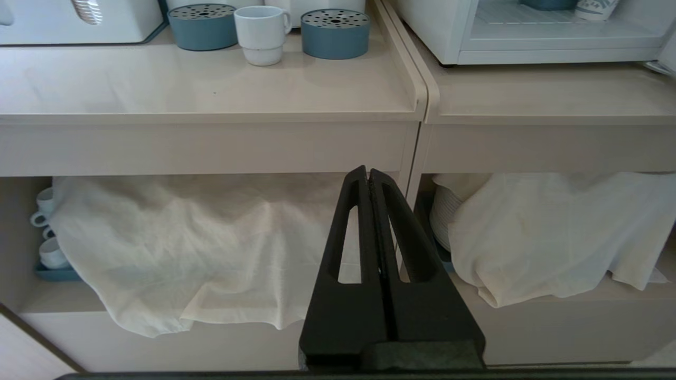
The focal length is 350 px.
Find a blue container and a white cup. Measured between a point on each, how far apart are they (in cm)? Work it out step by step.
Blue container: pixel (334, 28), depth ≈ 54.0 cm
White cup: pixel (261, 21), depth ≈ 49.8 cm
Difference in the image plane ≈ 10.5 cm
Depth difference = 54.0 − 49.8 = 4.2 cm
Total distance = √(difference in the image plane² + depth difference²) = √(10.5² + 4.2²) = 11.3 cm
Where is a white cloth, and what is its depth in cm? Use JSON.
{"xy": [191, 247], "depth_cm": 73.8}
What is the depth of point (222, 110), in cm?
44.0
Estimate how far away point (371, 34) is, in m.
0.654
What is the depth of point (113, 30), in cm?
59.2
